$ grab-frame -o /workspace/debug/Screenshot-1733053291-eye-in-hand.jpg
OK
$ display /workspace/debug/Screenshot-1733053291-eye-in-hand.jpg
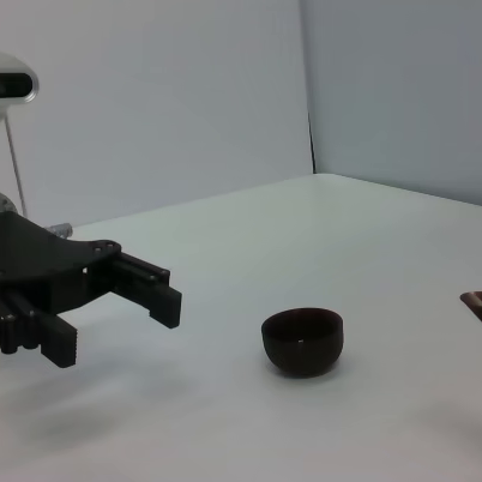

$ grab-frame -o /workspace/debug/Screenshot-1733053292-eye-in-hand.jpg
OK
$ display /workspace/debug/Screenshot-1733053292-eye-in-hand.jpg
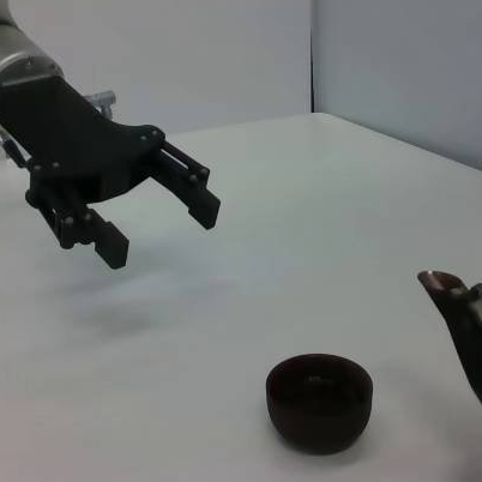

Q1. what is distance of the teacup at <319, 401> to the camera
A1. 36.4 cm.

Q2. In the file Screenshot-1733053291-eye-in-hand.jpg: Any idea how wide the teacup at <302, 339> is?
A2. 4.9 cm.

